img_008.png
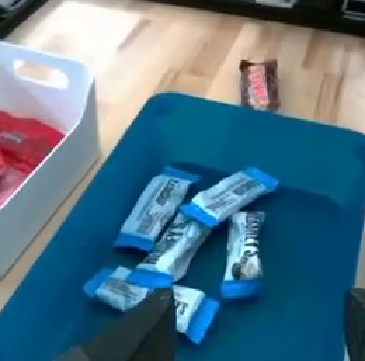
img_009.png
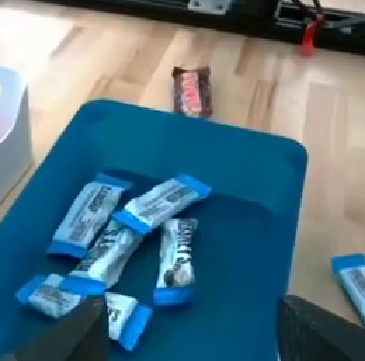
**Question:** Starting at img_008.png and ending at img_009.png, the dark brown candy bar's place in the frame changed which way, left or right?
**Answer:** left

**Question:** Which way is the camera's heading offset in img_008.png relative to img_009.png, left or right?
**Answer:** left

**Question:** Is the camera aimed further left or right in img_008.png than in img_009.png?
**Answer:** left

